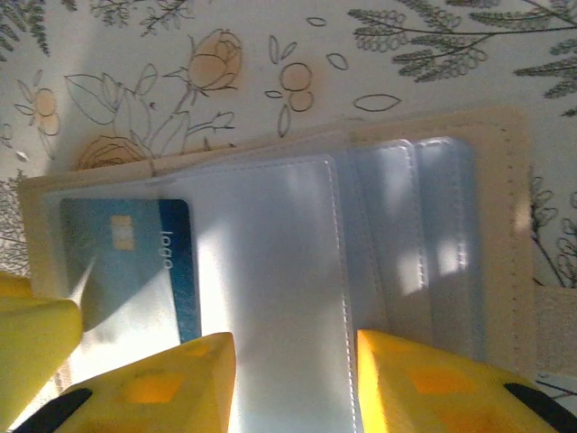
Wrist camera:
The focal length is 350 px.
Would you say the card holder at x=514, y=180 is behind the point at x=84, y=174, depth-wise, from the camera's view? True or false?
false
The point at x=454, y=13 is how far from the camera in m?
Along the camera's viewing axis, the point at x=454, y=13 is 0.081 meters out.
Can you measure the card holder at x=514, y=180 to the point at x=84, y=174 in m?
From the card holder at x=514, y=180 to the point at x=84, y=174 it is 0.134 meters.
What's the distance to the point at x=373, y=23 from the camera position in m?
Relative to the camera, the point at x=373, y=23 sits at a depth of 0.088 meters.
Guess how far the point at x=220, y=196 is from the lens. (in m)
From the viewpoint of this photo, the point at x=220, y=196 is 0.104 meters away.
